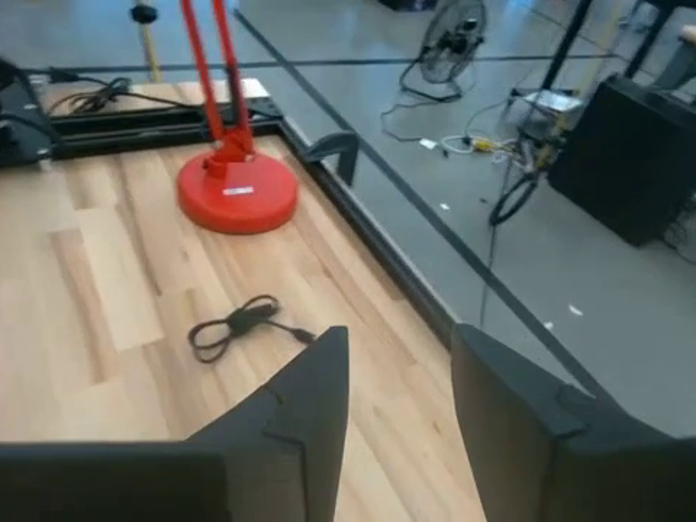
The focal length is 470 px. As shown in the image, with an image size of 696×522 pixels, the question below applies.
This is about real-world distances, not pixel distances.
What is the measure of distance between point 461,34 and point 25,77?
9.463ft

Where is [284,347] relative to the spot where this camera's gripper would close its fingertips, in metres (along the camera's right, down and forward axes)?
(-0.074, 0.064, 0.347)

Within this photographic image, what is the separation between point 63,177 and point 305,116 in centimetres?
211.6

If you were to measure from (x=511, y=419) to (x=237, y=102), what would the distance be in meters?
0.508

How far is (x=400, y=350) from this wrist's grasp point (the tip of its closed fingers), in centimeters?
37.9

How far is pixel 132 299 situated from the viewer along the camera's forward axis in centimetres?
46.2

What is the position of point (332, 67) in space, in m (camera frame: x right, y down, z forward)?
(-0.098, -1.289, 3.129)

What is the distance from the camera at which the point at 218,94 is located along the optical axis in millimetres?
762

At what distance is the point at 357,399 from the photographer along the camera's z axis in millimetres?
430

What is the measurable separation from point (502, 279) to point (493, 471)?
6.275ft

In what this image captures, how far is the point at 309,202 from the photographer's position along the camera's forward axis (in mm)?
626

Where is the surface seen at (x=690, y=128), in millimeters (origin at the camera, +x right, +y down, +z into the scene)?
(1436, -555, 1909)

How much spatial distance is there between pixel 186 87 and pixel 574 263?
183.6 cm

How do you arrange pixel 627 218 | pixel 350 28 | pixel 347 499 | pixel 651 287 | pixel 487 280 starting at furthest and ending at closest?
pixel 350 28 > pixel 627 218 > pixel 651 287 > pixel 487 280 > pixel 347 499

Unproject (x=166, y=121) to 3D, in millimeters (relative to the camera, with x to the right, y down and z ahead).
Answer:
(-259, -200, 675)

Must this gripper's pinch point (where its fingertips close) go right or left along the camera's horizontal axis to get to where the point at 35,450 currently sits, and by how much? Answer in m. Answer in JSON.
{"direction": "left", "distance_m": 0.036}

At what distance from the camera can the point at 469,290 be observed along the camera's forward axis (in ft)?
5.938

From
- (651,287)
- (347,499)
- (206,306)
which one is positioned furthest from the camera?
(651,287)

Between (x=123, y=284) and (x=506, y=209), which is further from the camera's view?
(x=506, y=209)

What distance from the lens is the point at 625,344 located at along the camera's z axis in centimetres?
174.9

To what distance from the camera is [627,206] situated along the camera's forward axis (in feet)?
7.197

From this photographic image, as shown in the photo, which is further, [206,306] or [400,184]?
[400,184]

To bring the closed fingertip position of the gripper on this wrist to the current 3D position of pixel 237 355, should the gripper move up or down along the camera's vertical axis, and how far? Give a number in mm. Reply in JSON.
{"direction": "down", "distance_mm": 69}

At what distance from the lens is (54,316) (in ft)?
1.423

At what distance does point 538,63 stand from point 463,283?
2.926 metres

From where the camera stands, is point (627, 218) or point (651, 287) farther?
point (627, 218)

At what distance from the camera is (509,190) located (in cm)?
238.2
